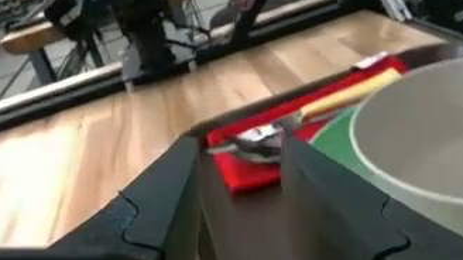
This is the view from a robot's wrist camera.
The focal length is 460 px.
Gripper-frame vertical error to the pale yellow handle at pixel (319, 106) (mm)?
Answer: down: 133 millimetres
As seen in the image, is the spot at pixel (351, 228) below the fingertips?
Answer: yes
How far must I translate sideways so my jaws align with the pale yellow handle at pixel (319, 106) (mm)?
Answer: right: 110 millimetres
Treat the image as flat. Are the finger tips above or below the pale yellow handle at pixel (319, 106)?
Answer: below
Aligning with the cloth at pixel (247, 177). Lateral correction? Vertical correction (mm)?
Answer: right: 27 millimetres / down: 164 millimetres
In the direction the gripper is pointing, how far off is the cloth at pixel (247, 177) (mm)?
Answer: ~261 millimetres
